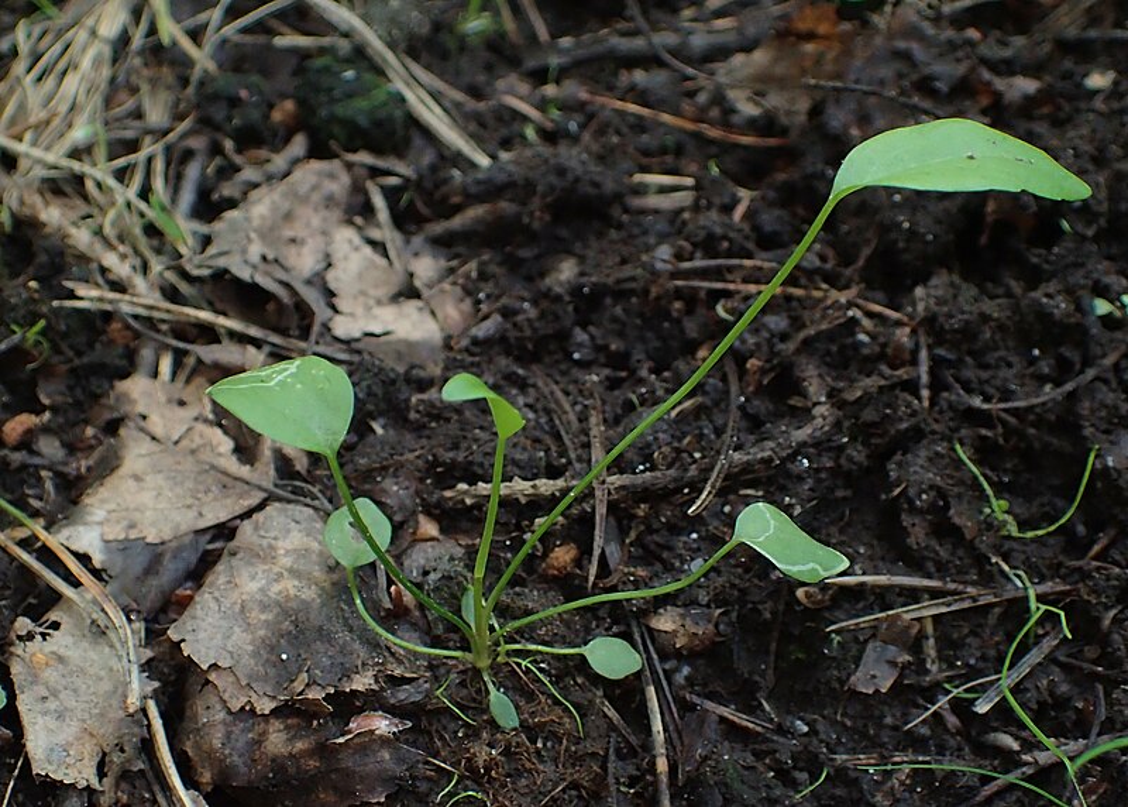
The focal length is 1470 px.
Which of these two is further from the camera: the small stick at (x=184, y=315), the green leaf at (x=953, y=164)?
the small stick
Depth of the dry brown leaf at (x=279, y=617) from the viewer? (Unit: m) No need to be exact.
0.25 m
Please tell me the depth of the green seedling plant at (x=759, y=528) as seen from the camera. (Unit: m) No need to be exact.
0.23 m
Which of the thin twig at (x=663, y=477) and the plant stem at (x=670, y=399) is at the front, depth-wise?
the plant stem
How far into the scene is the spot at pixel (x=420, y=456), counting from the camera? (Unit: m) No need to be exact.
0.27 m
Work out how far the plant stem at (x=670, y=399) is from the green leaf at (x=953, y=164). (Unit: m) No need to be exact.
0.05 m
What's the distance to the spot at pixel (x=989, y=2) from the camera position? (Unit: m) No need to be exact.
0.34 m
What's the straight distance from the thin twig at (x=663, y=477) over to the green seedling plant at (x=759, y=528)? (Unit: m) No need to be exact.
0.04 m
